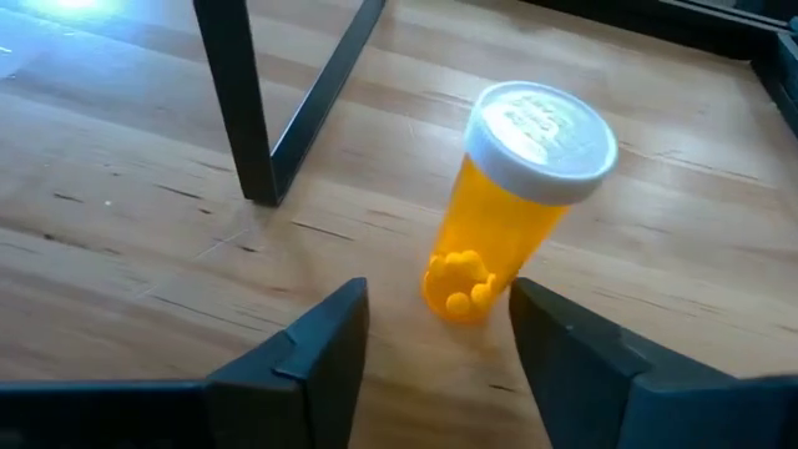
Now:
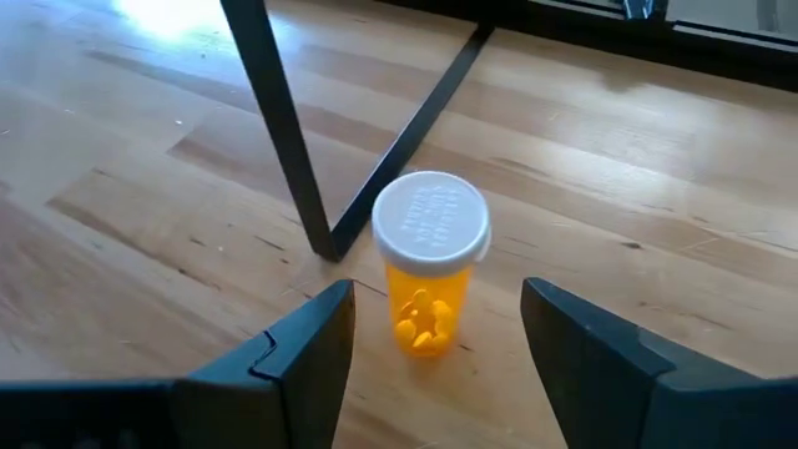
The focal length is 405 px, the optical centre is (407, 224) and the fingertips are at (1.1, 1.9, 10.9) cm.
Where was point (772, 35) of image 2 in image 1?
out of view
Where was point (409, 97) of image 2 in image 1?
[326, 31]
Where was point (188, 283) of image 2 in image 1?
[65, 252]
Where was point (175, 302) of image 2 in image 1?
[48, 278]
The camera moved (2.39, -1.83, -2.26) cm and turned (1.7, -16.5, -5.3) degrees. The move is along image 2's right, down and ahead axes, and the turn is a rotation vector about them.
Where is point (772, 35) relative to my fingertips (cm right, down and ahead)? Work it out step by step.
Match in image 1: out of view, so can't triangulate
Depth by eye: about 22.1 cm
Right of the camera: about 20.2 cm
Down from the camera: about -10.4 cm
From the fingertips = (right, down, depth) - fingertips = (20.2, -10.4, 22.1) - (1.1, 1.9, 10.9) = (19.1, -12.3, 11.2) cm
Is that point where the fingertips would close? no
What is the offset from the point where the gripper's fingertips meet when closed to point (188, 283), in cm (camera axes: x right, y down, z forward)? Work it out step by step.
Match in image 1: (65, 252)
Lens distortion: small
Without the rotation = (65, 252) rotated by (-1.7, 16.5, 5.3) degrees = (228, 237)
Disparity in y = 237 - 283 = -46 px
Pixels from centre = 237 - 224 = 13 px
Depth = (focal length * move down - pixels from centre * move ahead) / disparity = (405 * (-1.83) - 13 * (-2.26)) / (-46) = (-741.15 - (-29.38)) / (-46) = -711.77 / (-46) = 15.5 cm
Right of the camera = (x - centre x) * depth / focal length = (188 - 407) * 15.5 / 405 = -8.4 cm
Down from the camera = (y - centre y) * depth / focal length = (283 - 224) * 15.5 / 405 = 2.3 cm
From the fingertips = (right, down, depth) - fingertips = (-8.4, 2.3, 15.5) - (1.1, 1.9, 10.9) = (-9.5, 0.4, 4.6) cm
Is that point where the fingertips would close? no
